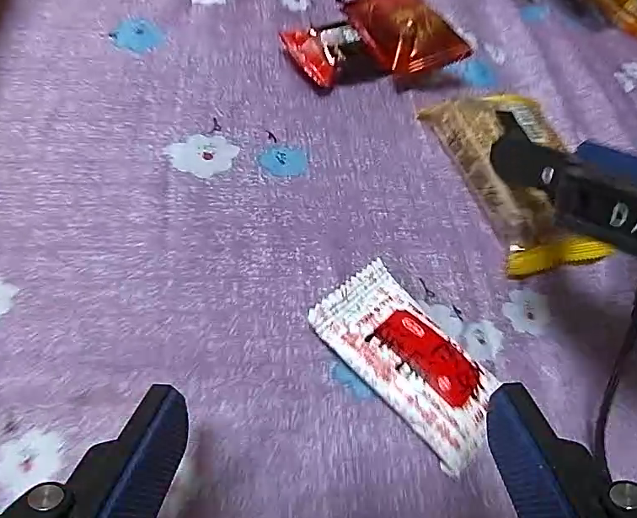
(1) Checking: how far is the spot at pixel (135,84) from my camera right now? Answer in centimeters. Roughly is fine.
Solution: About 20 cm from the camera.
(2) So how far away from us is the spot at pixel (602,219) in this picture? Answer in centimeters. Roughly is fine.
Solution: I'd say 14 cm.
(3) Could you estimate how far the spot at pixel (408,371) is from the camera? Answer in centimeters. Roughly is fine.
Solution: Estimated at 17 cm.
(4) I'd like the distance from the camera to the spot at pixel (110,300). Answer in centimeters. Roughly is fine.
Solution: The spot at pixel (110,300) sits about 15 cm away.
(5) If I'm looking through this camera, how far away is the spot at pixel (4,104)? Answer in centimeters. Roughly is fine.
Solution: Close to 17 cm.
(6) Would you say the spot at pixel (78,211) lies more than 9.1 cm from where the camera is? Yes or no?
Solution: Yes.
